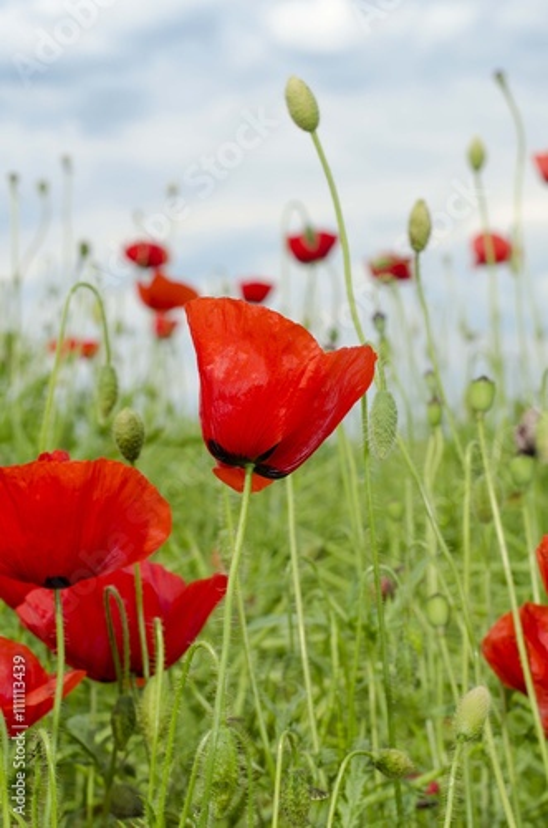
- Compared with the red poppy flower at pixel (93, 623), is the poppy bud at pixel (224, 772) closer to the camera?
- yes
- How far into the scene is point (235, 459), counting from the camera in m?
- 0.628 meters
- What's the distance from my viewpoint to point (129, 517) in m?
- 0.646 meters
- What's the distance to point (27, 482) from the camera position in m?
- 0.634 meters
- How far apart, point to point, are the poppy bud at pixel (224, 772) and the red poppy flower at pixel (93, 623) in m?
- 0.122 meters
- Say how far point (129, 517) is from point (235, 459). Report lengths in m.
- 0.043 meters
